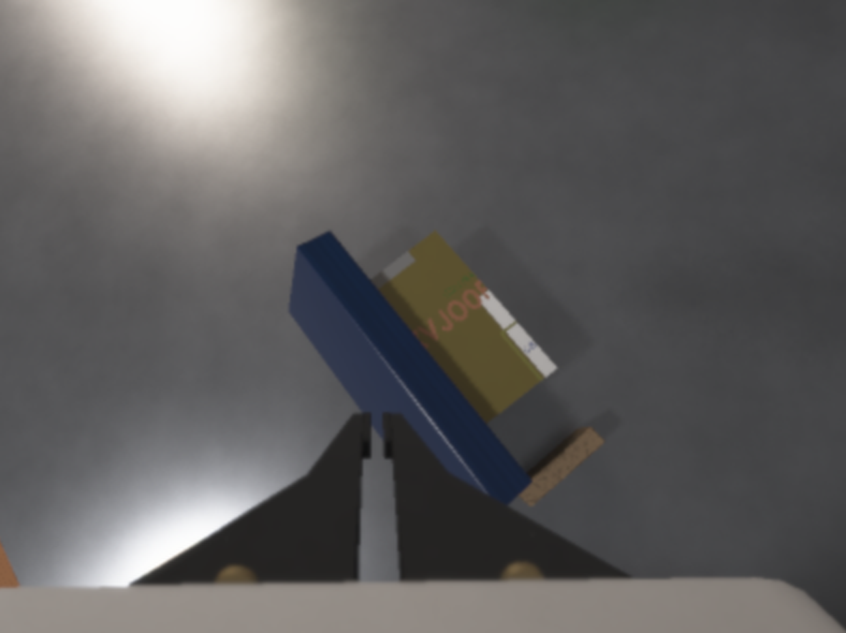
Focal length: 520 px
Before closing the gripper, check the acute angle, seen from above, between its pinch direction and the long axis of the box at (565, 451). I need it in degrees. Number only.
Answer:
39
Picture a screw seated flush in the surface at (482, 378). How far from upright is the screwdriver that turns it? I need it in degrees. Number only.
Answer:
0
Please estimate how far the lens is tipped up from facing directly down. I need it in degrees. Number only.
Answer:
14
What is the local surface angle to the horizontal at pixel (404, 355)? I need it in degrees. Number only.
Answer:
24
